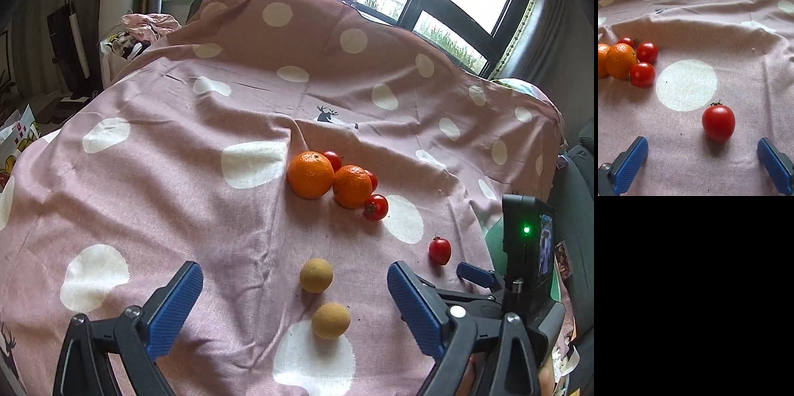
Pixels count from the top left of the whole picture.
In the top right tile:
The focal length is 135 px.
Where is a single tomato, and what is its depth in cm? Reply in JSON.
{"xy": [718, 123], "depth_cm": 10.0}
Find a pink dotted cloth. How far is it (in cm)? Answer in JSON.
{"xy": [748, 55], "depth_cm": 15.8}
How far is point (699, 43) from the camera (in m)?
0.164
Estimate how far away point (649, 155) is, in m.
0.104
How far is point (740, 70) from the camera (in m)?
0.151
